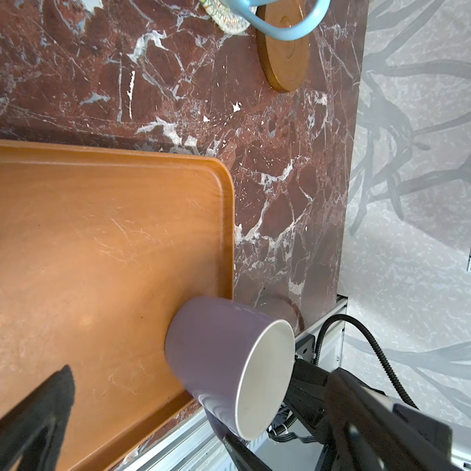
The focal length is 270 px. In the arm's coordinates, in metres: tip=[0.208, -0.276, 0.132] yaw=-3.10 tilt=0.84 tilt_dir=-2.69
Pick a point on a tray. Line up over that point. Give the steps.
Tray: pixel (12, 259)
Spot straight below the gripper: (66, 295)
Offset right in the picture ≈ -0.027 m
Offset up in the picture ≈ 0.028 m
Picture right, in the arm's axes = (cos(yaw), sin(yaw)) = (cos(-3.10), sin(-3.10)) = (-0.999, -0.042)
Picture up, in the arm's axes = (-sin(yaw), cos(yaw)) = (0.042, -0.999)
Move = offset right · picture right + offset up · picture up = -0.027 · (-0.999, -0.042) + 0.028 · (0.042, -0.999) = (0.028, -0.027) m
New position = tip + move = (0.208, -0.276) + (0.028, -0.027) = (0.236, -0.303) m
Distance to move = √(0.028² + (-0.027)²) = 0.039 m
Lined up to begin with (within 0.02 m)? 0.039 ≥ 0.02, so no
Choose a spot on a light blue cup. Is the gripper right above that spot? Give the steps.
Light blue cup: pixel (303, 28)
Spot straight below the gripper: (66, 295)
Offset right in the picture ≈ 0.142 m
Offset up in the picture ≈ 0.170 m
Picture right, in the arm's axes = (cos(yaw), sin(yaw)) = (cos(-3.10), sin(-3.10)) = (-0.999, -0.042)
Picture up, in the arm's axes = (-sin(yaw), cos(yaw)) = (0.042, -0.999)
Move = offset right · picture right + offset up · picture up = 0.142 · (-0.999, -0.042) + 0.170 · (0.042, -0.999) = (-0.135, -0.176) m
New position = tip + move = (0.208, -0.276) + (-0.135, -0.176) = (0.073, -0.452) m
Distance to move = √((-0.135)² + (-0.176)²) = 0.222 m
Lined up (within 0.02 m)? 0.222 ≥ 0.02, so no
